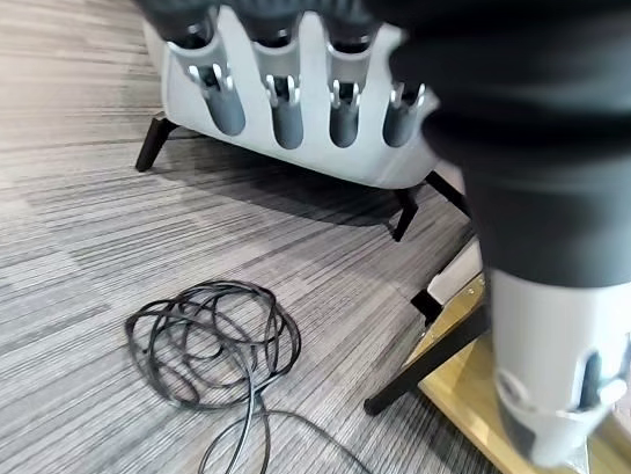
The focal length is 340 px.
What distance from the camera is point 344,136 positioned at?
0.167 meters

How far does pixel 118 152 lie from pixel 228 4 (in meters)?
0.634

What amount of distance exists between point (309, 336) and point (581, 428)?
0.447 m

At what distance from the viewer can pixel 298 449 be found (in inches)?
15.55

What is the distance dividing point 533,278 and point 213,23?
0.297 ft

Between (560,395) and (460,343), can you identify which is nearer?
(560,395)

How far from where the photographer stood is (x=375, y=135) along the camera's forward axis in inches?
21.81

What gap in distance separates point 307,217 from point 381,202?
0.876 feet

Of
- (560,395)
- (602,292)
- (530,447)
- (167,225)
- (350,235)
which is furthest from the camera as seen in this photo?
(350,235)

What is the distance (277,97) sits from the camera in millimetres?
133

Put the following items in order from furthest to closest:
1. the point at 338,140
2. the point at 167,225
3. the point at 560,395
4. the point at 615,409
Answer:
1. the point at 167,225
2. the point at 615,409
3. the point at 338,140
4. the point at 560,395

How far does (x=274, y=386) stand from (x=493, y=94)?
45.0cm

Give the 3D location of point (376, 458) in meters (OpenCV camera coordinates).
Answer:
(0.076, 0.276, 0.424)

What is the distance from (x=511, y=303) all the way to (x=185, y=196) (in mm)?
607

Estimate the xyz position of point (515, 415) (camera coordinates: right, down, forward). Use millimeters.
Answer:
(52, 47, 88)

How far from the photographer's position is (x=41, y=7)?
831mm

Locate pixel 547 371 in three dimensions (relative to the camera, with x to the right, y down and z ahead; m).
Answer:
(0.048, 0.028, 0.069)

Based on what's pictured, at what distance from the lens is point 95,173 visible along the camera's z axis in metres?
0.563

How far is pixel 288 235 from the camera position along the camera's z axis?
2.126ft

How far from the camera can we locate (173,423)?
0.363 m

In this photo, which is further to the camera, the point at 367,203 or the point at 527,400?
the point at 367,203

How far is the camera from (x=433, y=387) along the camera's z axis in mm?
416

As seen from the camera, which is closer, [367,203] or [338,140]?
[338,140]
